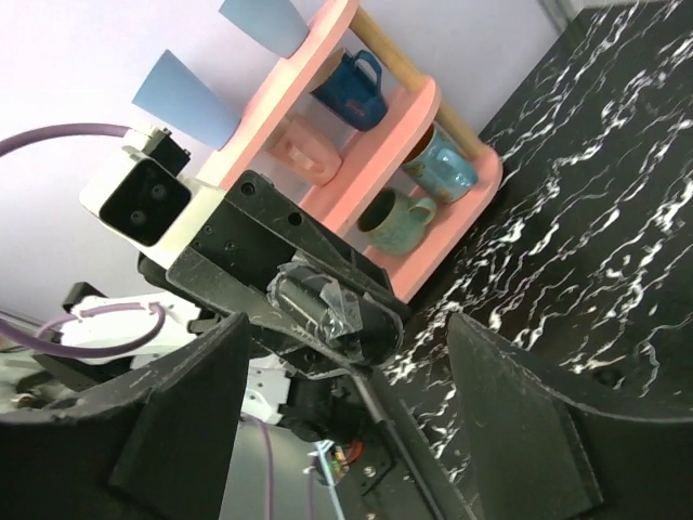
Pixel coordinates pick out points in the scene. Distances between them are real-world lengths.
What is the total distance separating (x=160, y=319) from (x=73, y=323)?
0.389ft

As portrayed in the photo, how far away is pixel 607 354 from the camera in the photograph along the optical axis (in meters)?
0.440

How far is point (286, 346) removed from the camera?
9.28 inches

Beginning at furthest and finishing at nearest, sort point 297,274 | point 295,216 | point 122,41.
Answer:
point 122,41 > point 295,216 > point 297,274

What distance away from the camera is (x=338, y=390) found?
705 mm

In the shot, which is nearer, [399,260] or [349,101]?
[349,101]

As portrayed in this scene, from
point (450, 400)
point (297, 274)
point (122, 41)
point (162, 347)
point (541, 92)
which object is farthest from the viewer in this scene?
point (541, 92)

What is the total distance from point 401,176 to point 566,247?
312 mm

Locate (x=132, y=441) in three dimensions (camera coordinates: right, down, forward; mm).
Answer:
(-36, 29, 70)

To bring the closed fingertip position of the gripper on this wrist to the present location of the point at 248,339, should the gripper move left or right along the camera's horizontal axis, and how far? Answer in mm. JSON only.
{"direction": "left", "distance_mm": 33}

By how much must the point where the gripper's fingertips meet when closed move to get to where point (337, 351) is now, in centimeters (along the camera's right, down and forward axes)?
(-0.3, 1.4, 1.2)

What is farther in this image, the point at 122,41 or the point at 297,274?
the point at 122,41

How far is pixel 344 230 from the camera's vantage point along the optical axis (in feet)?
1.952

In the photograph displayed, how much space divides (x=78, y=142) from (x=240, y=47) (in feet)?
0.934

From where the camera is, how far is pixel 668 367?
1.297 feet

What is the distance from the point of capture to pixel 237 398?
12.9 centimetres

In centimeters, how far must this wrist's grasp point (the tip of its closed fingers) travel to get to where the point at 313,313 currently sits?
2.3

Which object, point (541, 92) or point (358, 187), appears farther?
point (541, 92)

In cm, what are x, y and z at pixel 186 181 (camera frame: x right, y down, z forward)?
(-9.6, -4.9, 24.8)

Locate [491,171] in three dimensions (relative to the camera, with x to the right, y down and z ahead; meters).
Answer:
(0.222, -0.147, 0.671)

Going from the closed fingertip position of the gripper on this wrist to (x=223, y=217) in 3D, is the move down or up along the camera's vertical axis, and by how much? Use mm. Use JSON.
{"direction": "up", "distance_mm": 46}

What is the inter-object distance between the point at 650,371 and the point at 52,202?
82.6 cm

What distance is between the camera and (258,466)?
0.782m

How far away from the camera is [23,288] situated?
707 mm

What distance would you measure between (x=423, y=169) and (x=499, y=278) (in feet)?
0.653

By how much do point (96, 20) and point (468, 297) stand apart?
2.119ft

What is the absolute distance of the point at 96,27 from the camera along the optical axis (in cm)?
57.6
